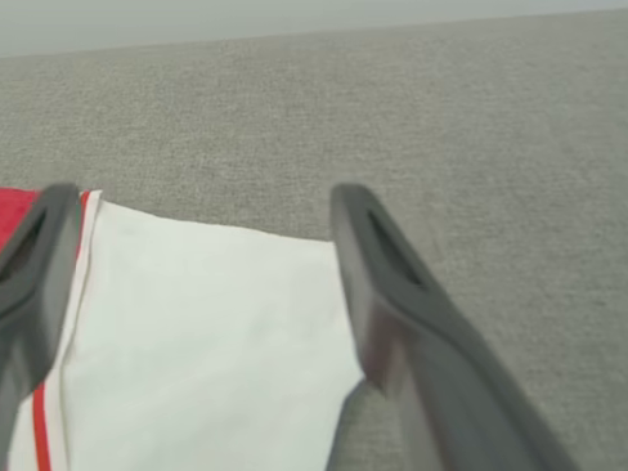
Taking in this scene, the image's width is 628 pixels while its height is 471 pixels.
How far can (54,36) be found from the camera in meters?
0.571

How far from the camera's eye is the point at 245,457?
0.183 metres

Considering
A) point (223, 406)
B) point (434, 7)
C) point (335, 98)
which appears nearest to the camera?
point (223, 406)

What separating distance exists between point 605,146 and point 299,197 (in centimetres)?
13.5

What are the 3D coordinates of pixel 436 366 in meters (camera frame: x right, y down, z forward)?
(0.014, 0.015, 0.079)

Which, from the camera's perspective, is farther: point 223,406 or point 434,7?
point 434,7

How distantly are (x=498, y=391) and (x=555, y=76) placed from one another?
12.04 inches

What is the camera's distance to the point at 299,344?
8.21 inches

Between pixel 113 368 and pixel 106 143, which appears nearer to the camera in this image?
pixel 113 368

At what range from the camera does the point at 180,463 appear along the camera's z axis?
0.180 metres

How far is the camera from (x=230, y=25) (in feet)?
1.884

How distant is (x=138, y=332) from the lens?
210 millimetres

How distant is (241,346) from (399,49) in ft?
0.803

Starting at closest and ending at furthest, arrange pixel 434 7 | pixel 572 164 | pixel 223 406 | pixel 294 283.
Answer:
pixel 223 406 < pixel 294 283 < pixel 572 164 < pixel 434 7

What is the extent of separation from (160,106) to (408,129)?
0.132m

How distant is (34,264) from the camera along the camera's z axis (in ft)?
0.282

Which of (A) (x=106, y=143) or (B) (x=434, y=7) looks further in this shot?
(B) (x=434, y=7)

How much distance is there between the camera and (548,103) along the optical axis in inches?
12.71

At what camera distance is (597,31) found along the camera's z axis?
396 mm

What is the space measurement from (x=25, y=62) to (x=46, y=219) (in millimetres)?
374

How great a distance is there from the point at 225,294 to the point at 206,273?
0.012m

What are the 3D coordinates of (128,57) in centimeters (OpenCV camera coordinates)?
(-12.5, -12.1, 40.5)

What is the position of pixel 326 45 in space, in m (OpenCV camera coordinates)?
(0.008, -0.120, 0.396)
